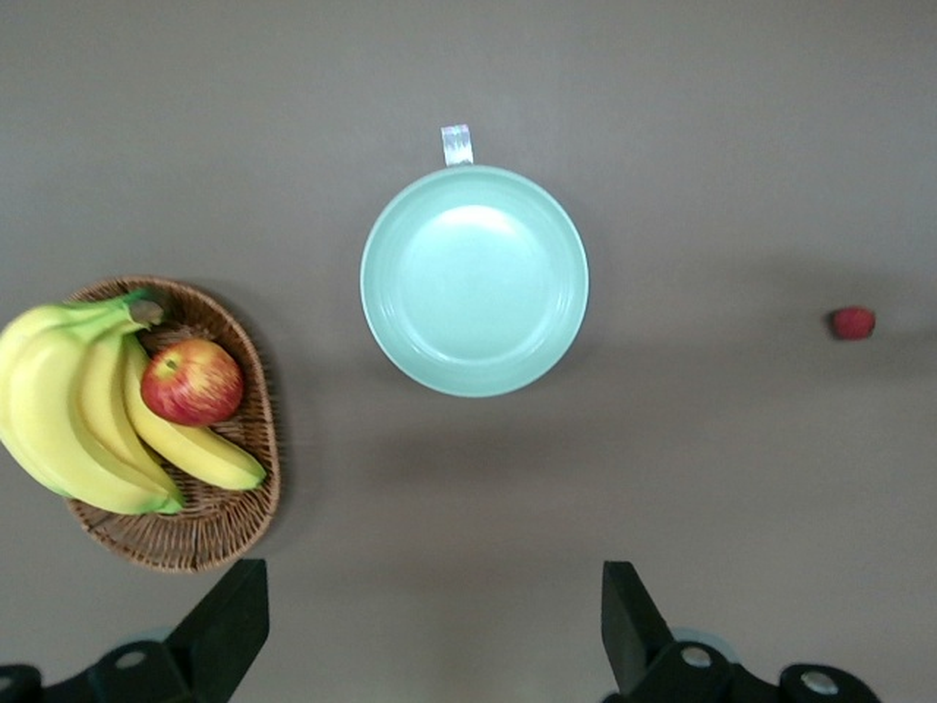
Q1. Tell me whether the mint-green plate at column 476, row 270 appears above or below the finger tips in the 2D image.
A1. above

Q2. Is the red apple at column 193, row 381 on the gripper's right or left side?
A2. left

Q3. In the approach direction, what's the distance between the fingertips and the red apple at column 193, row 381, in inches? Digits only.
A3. 12.0

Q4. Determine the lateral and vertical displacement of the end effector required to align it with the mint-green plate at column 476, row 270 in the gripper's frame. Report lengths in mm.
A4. right: 13, up: 110

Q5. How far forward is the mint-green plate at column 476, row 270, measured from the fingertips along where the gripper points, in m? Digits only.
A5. 0.356

